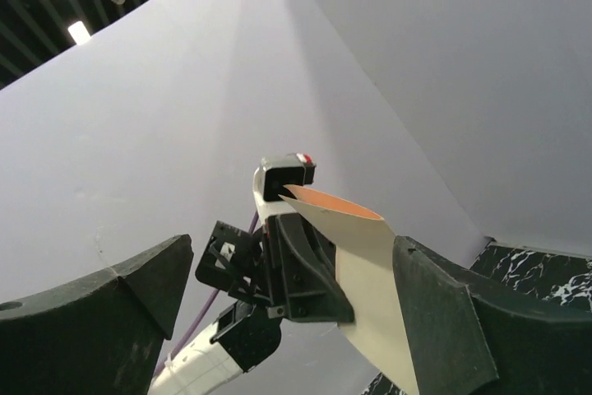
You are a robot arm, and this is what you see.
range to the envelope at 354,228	21.5cm
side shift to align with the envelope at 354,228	right: 3.7cm
